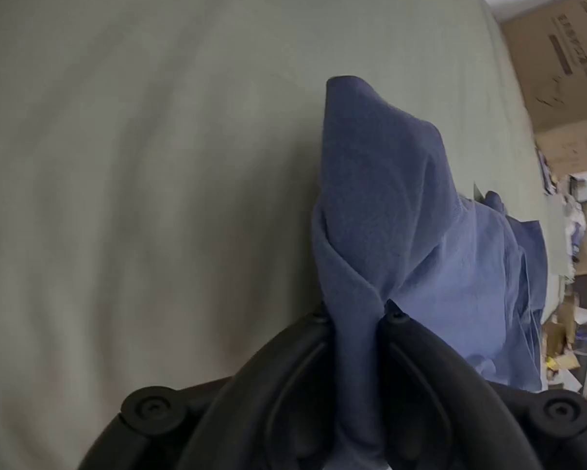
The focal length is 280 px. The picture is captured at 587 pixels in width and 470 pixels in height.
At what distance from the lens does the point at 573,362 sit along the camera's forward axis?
912 millimetres

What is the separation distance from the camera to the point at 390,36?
0.577 feet

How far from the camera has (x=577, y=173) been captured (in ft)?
2.510

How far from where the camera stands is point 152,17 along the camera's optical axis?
0.277ft

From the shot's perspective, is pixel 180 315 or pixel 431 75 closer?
pixel 180 315

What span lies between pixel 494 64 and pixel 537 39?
2.072 feet

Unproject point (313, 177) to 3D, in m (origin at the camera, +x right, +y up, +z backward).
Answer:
(0.010, 0.028, -0.131)

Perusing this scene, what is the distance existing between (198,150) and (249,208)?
0.100 feet

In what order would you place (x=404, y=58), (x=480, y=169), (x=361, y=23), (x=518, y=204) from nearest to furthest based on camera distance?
(x=361, y=23) < (x=404, y=58) < (x=480, y=169) < (x=518, y=204)

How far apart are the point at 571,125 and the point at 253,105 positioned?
1.005 meters

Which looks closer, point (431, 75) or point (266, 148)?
point (266, 148)

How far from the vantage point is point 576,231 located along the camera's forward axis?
2.619 ft

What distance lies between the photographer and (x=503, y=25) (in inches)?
26.84

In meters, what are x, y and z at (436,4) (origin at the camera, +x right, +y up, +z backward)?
(0.185, 0.320, -0.252)

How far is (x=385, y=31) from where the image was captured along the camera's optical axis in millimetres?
173

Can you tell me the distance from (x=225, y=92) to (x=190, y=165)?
0.036m

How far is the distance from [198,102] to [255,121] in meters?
0.027

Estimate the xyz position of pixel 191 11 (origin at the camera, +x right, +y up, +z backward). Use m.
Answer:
(-0.054, 0.096, -0.093)

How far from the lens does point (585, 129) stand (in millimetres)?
490

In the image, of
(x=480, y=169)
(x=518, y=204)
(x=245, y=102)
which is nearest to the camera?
(x=245, y=102)

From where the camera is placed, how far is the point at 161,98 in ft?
0.302

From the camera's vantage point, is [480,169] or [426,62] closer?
[426,62]

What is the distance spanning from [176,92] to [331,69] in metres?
0.092
